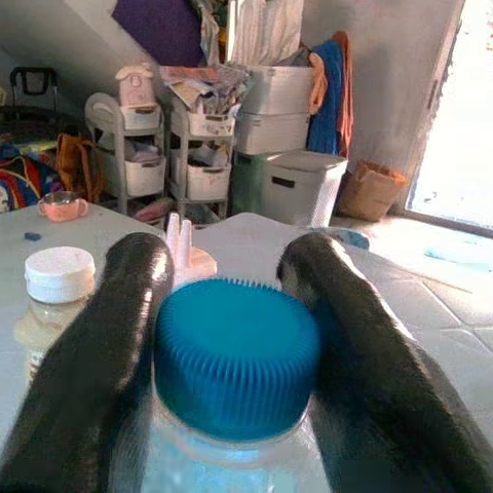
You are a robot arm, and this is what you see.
[INFO] the blue cap span across (centimeters): 2.8
